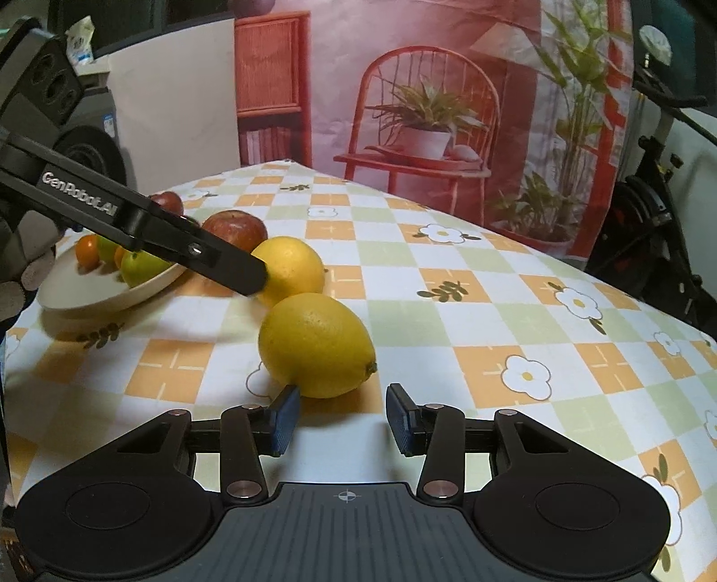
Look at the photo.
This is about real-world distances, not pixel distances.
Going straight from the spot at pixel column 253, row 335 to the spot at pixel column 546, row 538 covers 21.5 centimeters.
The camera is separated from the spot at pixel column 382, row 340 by 22.8 centimeters.
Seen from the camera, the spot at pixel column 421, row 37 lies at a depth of 62.8 centimeters.
